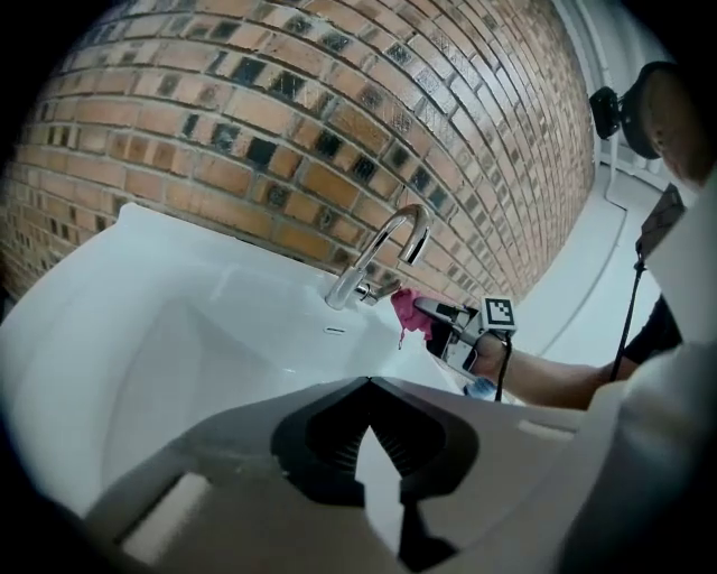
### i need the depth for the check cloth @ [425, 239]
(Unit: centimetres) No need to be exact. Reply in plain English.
I can't see the check cloth here.

### What is the depth value of the faucet @ [364, 260], in centimetres? No need to be exact. Reply in plain English.
The camera is separated from the faucet @ [364, 260] by 33 centimetres.

### Could you estimate how far the spot at [333, 150] is from the camera, in centimetres? No need to be exact. Reply in plain English.
As far as I can tell, the spot at [333, 150] is 25 centimetres from the camera.

### How far into the scene is the cloth @ [410, 316], counting from the camera, in centimetres? No need to be exact. Reply in plain English.
Measured from the camera, the cloth @ [410, 316] is 33 centimetres away.

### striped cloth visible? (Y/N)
N

